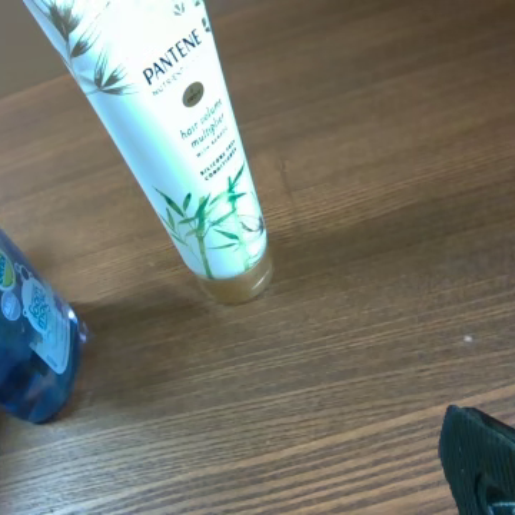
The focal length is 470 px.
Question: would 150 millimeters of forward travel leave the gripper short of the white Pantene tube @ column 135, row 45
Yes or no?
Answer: no

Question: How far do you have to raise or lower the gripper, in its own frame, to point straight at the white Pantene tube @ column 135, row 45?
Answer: 71 millimeters up

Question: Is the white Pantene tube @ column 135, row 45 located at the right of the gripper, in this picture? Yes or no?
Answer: no

